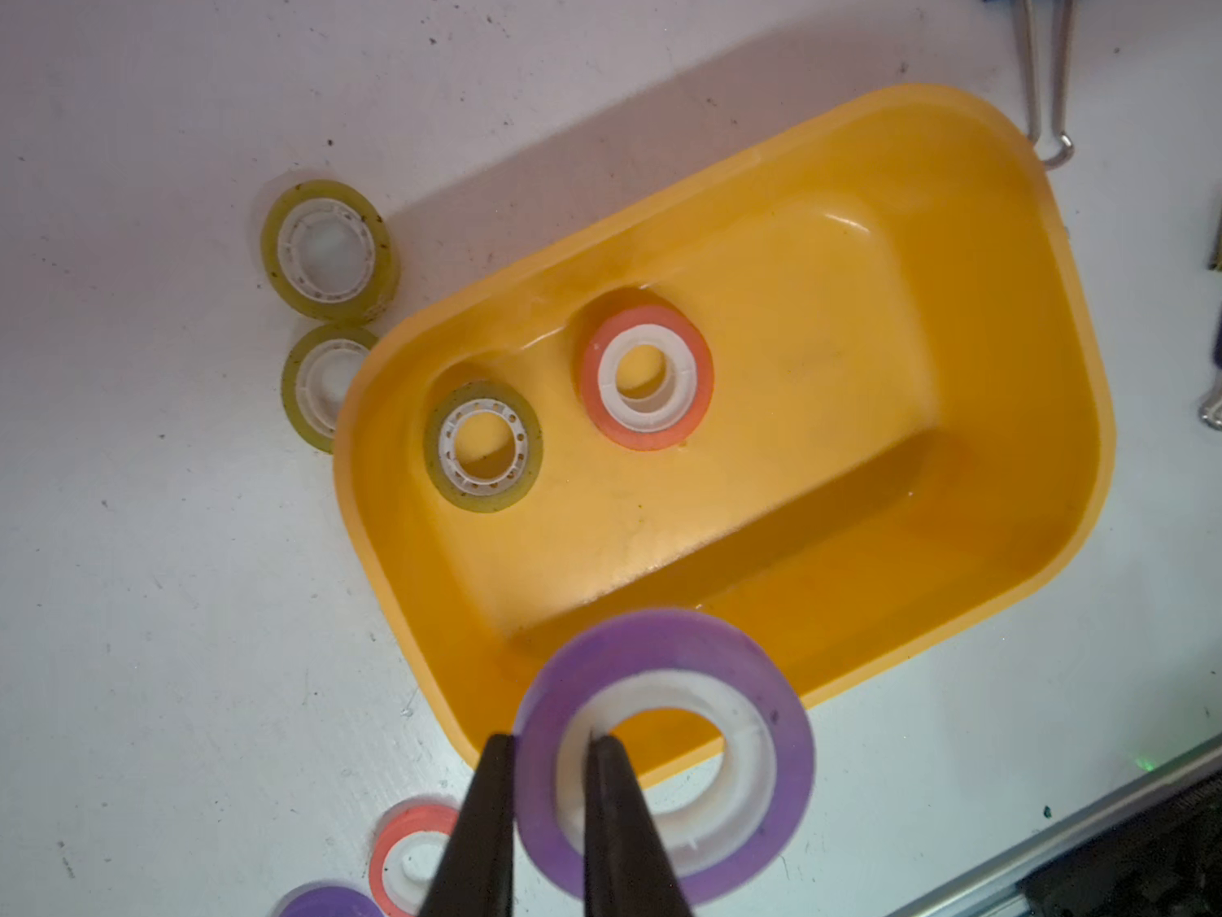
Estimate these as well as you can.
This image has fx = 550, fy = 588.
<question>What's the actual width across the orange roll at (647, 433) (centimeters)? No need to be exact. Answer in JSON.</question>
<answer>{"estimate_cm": 5}</answer>
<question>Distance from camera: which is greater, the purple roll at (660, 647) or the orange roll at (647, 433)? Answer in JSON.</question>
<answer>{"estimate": "orange roll"}</answer>
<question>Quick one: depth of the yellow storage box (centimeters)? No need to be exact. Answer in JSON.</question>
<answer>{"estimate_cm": 25}</answer>
